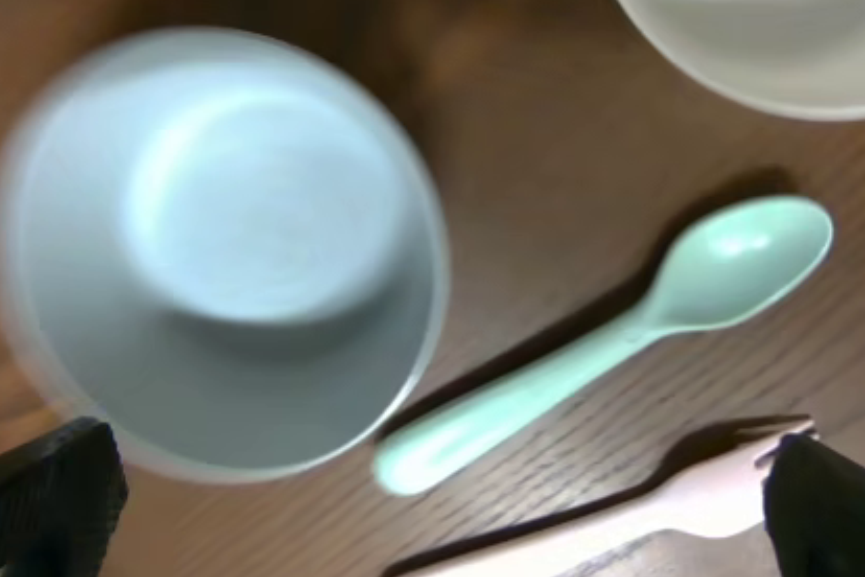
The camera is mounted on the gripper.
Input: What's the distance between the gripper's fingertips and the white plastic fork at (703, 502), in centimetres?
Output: 16.3 centimetres
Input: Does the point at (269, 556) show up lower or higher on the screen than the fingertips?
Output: Lower
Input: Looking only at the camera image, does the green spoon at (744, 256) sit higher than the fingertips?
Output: Yes
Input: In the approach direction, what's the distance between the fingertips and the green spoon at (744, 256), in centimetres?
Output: 11.1 centimetres
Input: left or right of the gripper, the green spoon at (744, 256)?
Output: Right
